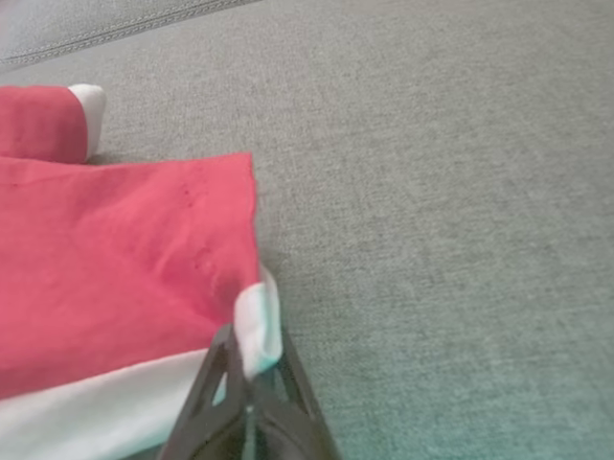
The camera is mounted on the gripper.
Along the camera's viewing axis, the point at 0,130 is 15 cm out.
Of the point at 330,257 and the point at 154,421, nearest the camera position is the point at 154,421.
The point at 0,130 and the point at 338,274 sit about 11 cm from each other.
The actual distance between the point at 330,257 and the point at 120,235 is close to 5 cm.
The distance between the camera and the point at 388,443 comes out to 10 cm.
